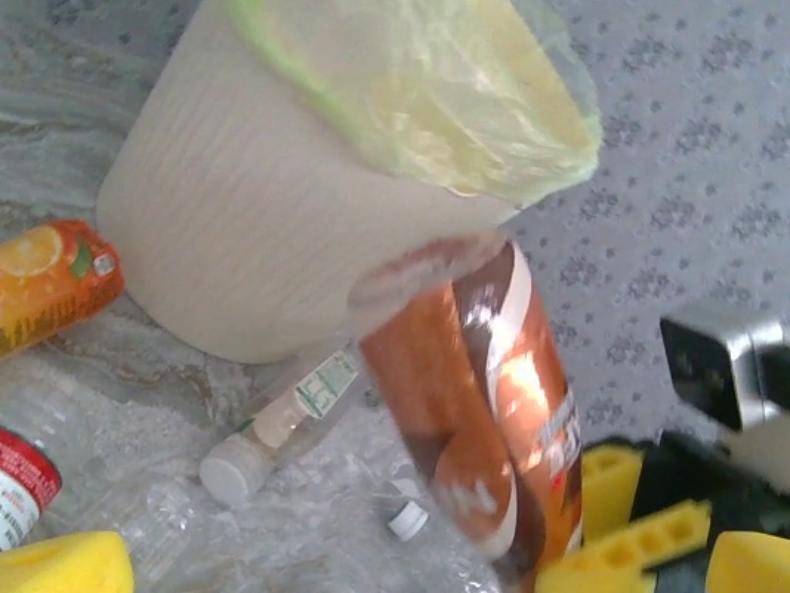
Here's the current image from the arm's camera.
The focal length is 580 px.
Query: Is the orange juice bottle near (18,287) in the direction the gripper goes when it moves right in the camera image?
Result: no
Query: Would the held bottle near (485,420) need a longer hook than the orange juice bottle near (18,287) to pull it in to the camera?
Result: no
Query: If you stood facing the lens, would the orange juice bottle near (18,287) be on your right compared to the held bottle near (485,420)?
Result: yes
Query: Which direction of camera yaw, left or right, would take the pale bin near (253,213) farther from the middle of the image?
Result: right
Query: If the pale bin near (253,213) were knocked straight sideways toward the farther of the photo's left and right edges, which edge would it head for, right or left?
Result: right
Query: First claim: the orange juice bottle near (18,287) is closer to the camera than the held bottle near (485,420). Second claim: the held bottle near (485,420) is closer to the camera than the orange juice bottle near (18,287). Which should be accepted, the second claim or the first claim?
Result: the second claim
